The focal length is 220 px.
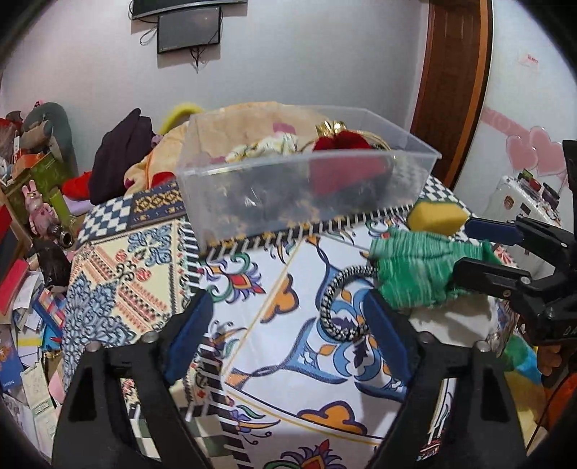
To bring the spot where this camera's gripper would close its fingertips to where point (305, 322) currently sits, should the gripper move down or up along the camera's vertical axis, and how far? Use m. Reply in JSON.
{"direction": "down", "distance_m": 0.025}

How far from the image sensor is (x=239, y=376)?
0.11m

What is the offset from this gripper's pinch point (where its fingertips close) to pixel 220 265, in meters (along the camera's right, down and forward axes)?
(-0.055, -0.009, 0.040)

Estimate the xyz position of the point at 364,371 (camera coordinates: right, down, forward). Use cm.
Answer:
(4.8, 8.7, 11.5)

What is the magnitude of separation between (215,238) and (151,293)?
0.07 m

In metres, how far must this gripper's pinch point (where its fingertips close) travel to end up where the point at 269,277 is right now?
0.04

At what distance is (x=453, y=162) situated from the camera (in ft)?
3.49

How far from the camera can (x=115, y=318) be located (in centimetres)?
12.5

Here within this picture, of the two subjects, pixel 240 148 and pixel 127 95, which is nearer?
pixel 240 148

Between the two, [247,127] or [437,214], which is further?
[247,127]

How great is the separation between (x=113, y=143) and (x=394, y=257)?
2.997 feet

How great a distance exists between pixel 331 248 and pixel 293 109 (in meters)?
0.20

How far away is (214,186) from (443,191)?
32.0 cm

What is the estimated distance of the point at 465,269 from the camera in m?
0.10

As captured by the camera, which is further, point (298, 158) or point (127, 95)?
point (127, 95)

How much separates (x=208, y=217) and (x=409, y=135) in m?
0.25

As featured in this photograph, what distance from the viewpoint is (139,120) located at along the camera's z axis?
0.67 meters

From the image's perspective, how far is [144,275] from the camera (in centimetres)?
15.6

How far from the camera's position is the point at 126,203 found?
0.722 ft

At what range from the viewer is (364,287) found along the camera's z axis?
16.1 centimetres

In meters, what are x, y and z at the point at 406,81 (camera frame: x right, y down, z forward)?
(1.181, -1.518, 1.600)

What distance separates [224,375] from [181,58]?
158.2cm

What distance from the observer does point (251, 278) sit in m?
0.16

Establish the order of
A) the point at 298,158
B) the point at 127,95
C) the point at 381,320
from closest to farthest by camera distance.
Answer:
the point at 381,320 → the point at 298,158 → the point at 127,95

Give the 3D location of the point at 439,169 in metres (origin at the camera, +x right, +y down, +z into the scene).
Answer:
(1.455, -0.623, 1.728)

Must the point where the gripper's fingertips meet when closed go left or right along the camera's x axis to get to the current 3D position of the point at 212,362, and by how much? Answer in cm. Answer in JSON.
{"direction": "left", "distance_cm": 4.8}

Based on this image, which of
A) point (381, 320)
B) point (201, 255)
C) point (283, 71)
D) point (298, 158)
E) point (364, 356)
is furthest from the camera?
point (283, 71)
